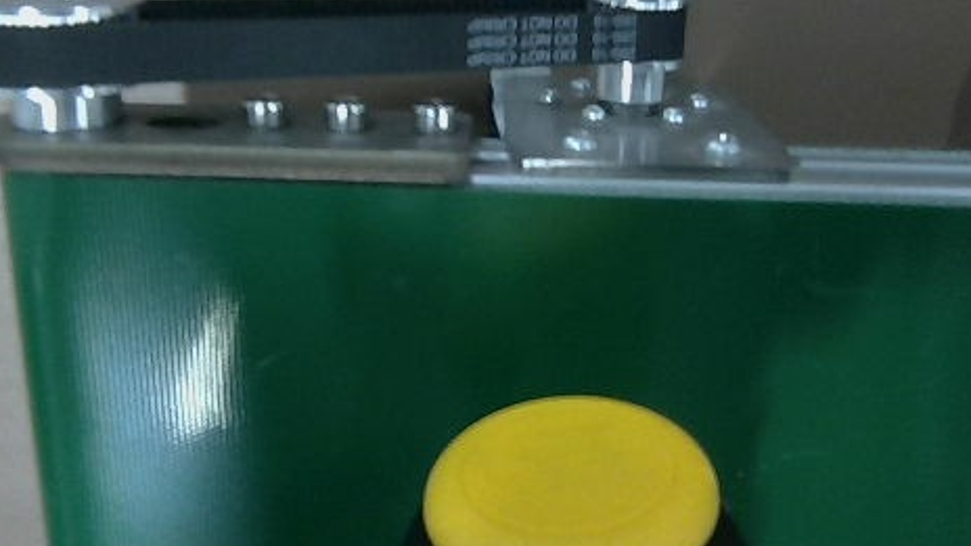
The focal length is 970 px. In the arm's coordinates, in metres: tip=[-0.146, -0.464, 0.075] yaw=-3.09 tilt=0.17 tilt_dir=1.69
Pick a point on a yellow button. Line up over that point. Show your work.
Yellow button: at (568, 492)
Where the gripper would land: (534, 301)
Offset right in the image ≈ -0.002 m
Offset up in the image ≈ 0.026 m (measured parallel to the ground, though from here the point appears below the landing spot)
Image right, in the arm's axes = (cos(yaw), sin(yaw)) = (cos(-3.09), sin(-3.09)) = (-0.999, -0.052)
Image up, in the arm's axes = (-sin(yaw), cos(yaw)) = (0.052, -0.999)
Move = offset right · image right + offset up · image up = -0.002 · (-0.999, -0.052) + 0.026 · (0.052, -0.999) = (0.003, -0.026) m
Target = tip + move = (-0.146, -0.464) + (0.003, -0.026) = (-0.143, -0.490) m
Length of the move = √(0.003² + (-0.026)²) = 0.026 m
Already lined up (within 0.02 m)? 0.026 ≥ 0.02, so no
